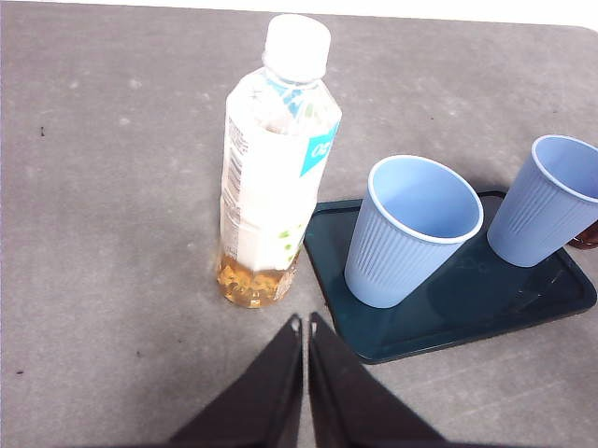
Determine the additional camera distance of the surface at (x=127, y=212) over the surface at (x=329, y=118). I need it in millimetres. Roughly is fine. Use a full sentence. -> Subtracting the depth of the surface at (x=329, y=118) from that of the surface at (x=127, y=212) gives 144 millimetres.
Give the 3D distance separating the surface at (x=393, y=44) and the surface at (x=329, y=118). I need it in millimetres. Roughly is fine. Use a full sentence. -> Between the surface at (x=393, y=44) and the surface at (x=329, y=118), the distance is 525 millimetres.
What's the distance from my viewpoint to the surface at (x=79, y=231), in millimetres? Roughly is fine. Use a full sentence. -> Seen from the camera, the surface at (x=79, y=231) lies at a depth of 350 millimetres.
So how far away from us is the surface at (x=402, y=291) in this picture, in millimetres? Roughly is fine. Use a full sentence. -> From the lens, the surface at (x=402, y=291) is about 328 millimetres away.
Let me know the depth of the surface at (x=393, y=44). I need it in millimetres. Roughly is fine. Use a full sentence. -> By my estimate, the surface at (x=393, y=44) is 681 millimetres from the camera.
